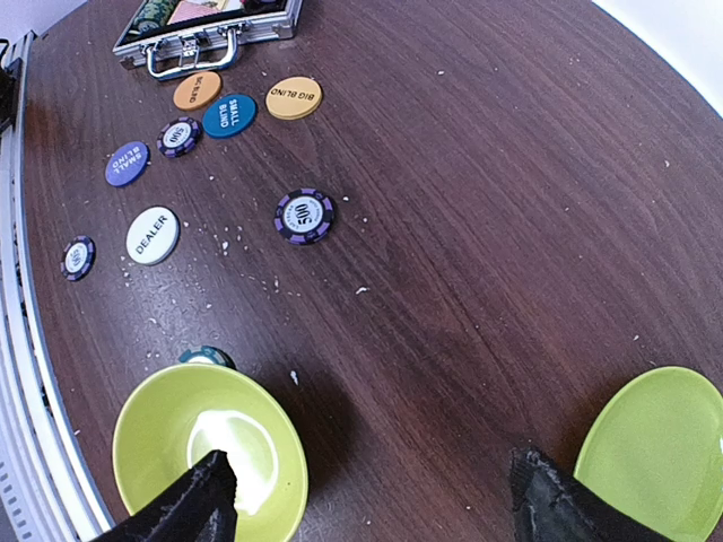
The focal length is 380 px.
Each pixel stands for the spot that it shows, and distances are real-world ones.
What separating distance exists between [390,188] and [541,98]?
166mm

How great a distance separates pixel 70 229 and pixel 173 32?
220 millimetres

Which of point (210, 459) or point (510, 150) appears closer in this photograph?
point (210, 459)

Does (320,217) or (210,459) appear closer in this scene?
(210,459)

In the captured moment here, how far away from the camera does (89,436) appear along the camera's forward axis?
214 mm

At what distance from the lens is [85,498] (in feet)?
0.646

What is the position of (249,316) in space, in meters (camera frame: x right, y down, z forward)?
(-0.076, 0.031, 0.239)

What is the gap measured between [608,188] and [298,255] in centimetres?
24.3

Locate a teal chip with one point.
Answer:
[207, 357]

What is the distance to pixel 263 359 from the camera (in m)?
0.230

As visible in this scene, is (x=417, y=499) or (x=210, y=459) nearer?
(x=210, y=459)

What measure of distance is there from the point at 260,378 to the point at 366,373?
66mm

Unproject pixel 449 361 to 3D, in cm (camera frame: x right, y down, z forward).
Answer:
(5.0, 5.6, 22.4)

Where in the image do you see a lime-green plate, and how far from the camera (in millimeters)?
(655, 452), 188 millimeters

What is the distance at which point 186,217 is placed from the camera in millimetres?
266

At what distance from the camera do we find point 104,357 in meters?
0.233

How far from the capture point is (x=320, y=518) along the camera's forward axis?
0.643ft

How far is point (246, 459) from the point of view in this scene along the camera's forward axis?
0.663 feet

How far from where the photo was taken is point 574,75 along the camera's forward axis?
30.0 centimetres
